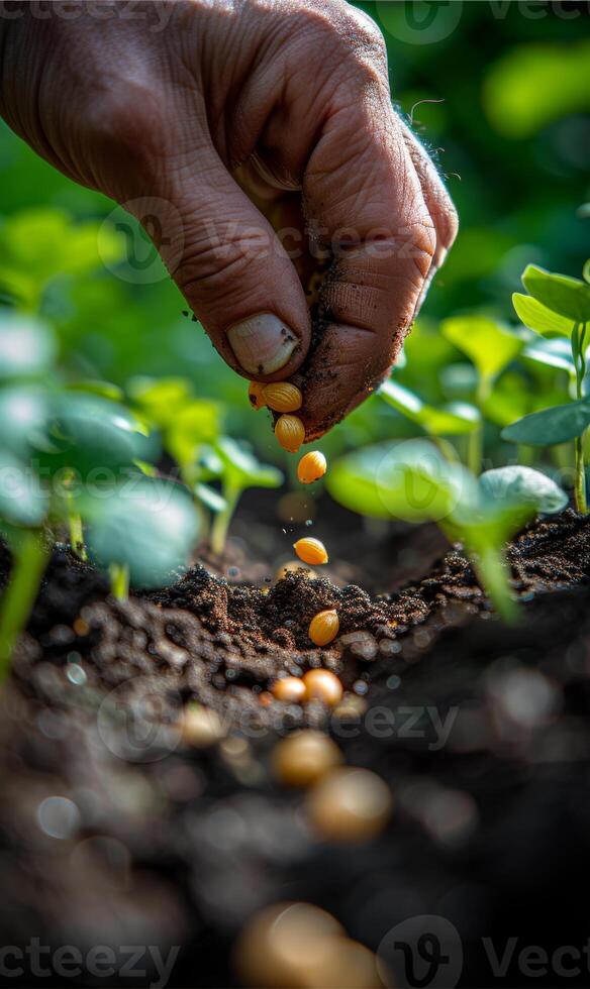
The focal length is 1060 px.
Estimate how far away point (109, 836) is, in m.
0.158
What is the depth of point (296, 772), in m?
0.176
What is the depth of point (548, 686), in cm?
17.0
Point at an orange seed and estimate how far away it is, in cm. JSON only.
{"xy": [304, 758], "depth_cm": 17.8}
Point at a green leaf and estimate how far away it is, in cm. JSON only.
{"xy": [400, 482], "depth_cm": 18.8}
